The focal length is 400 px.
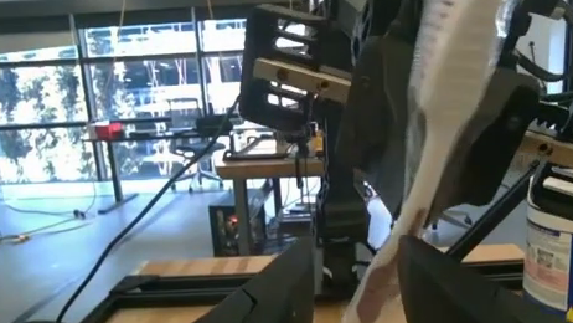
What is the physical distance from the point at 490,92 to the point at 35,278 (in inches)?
128.13

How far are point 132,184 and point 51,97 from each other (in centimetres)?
126.5

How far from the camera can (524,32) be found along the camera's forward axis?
6.73 inches

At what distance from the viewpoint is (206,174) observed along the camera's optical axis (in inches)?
181.46

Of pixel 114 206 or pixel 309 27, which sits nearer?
pixel 309 27

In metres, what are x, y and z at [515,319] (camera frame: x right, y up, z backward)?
(0.035, -0.025, -0.058)

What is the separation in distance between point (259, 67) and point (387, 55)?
0.212ft

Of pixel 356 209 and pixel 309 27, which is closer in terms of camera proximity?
pixel 309 27

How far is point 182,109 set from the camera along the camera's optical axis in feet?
14.721

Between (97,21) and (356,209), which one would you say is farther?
(97,21)

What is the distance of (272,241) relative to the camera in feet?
8.666

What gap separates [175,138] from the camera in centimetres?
409.5

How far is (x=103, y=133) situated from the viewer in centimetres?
406.3

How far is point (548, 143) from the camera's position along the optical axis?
0.520ft

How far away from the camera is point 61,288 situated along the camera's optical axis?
2.606 meters

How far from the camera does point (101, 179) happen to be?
463.4 cm

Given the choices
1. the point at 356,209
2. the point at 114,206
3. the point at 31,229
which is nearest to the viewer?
the point at 356,209

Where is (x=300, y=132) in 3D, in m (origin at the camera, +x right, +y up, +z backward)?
(0.008, 0.015, -0.205)

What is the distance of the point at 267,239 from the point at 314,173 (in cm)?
93.3

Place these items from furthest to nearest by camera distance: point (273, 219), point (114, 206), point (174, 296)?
point (114, 206), point (273, 219), point (174, 296)

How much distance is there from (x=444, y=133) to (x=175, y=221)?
12.248 ft

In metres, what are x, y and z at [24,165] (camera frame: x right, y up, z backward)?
(-2.870, -0.052, -4.672)

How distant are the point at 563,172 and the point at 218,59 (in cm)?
444.4
